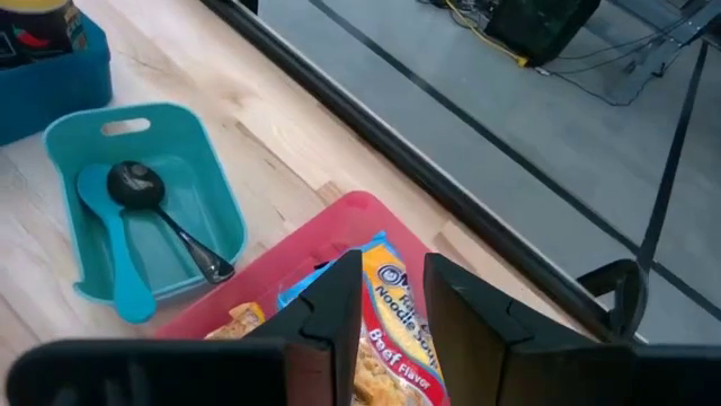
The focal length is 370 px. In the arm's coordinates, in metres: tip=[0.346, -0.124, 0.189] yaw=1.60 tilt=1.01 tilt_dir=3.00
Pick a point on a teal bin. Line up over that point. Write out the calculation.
Teal bin: pixel (169, 146)
Going straight down, the gripper lands at: (301, 385)
Error right in the picture ≈ -0.138 m
Error up in the picture ≈ 0.180 m
Picture right, in the arm's axes = (cos(yaw), sin(yaw)) = (cos(1.60), sin(1.60)) = (-0.029, 1.000)
Picture up, in the arm's axes = (-sin(yaw), cos(yaw)) = (-1.000, -0.029)
Move = error right · picture right + error up · picture up = -0.138 · (-0.029, 1.000) + 0.180 · (-1.000, -0.029) = (-0.176, -0.143) m
Goal = tip + move = (0.346, -0.124) + (-0.176, -0.143) = (0.170, -0.267) m
Distance to move = √((-0.176)² + (-0.143)²) = 0.227 m
Already lined up (within 0.02 m)? 0.227 ≥ 0.02, so no
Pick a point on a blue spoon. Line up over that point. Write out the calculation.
Blue spoon: pixel (133, 299)
Going straight down, the gripper lands at: (301, 385)
Error right in the picture ≈ -0.105 m
Error up in the picture ≈ 0.025 m
Picture right, in the arm's axes = (cos(yaw), sin(yaw)) = (cos(1.60), sin(1.60)) = (-0.029, 1.000)
Picture up, in the arm's axes = (-sin(yaw), cos(yaw)) = (-1.000, -0.029)
Move = error right · picture right + error up · picture up = -0.105 · (-0.029, 1.000) + 0.025 · (-1.000, -0.029) = (-0.022, -0.106) m
Goal = tip + move = (0.346, -0.124) + (-0.022, -0.106) = (0.324, -0.230) m
Distance to move = √((-0.022)² + (-0.106)²) = 0.108 m
Already lined up (within 0.02 m)? 0.108 ≥ 0.02, so no
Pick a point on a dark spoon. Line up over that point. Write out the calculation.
Dark spoon: pixel (136, 186)
Going straight down, the gripper lands at: (301, 385)
Error right in the picture ≈ -0.147 m
Error up in the picture ≈ 0.130 m
Picture right, in the arm's axes = (cos(yaw), sin(yaw)) = (cos(1.60), sin(1.60)) = (-0.029, 1.000)
Picture up, in the arm's axes = (-sin(yaw), cos(yaw)) = (-1.000, -0.029)
Move = error right · picture right + error up · picture up = -0.147 · (-0.029, 1.000) + 0.130 · (-1.000, -0.029) = (-0.126, -0.151) m
Goal = tip + move = (0.346, -0.124) + (-0.126, -0.151) = (0.220, -0.275) m
Distance to move = √((-0.126)² + (-0.151)²) = 0.197 m
Already lined up (within 0.02 m)? 0.197 ≥ 0.02, so no
